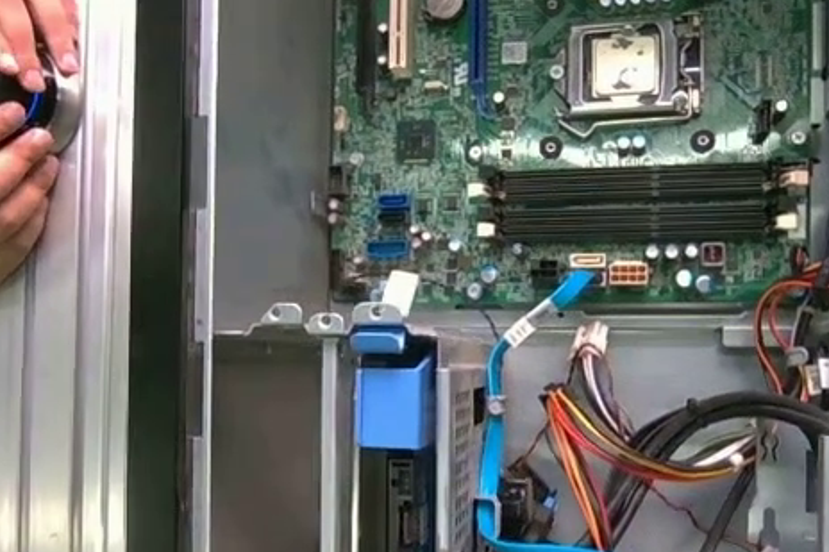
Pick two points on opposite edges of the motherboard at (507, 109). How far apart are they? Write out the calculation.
Actual size: about 24.4 cm
Edge pixels: (334, 109), (810, 109)
Apparent size = 810 - 334 = 476 px
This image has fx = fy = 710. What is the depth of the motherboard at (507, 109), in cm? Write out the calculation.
Distance from the camera = focal length * actual size / apparent size = 710 * 24.4 / 476 = 36.4 cm
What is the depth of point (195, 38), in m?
0.238
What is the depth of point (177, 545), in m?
0.232
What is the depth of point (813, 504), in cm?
29.8
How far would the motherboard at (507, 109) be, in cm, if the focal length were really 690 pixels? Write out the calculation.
Distance from the camera = focal length * actual size / apparent size = 690 * 24.4 / 476 = 35.4 cm
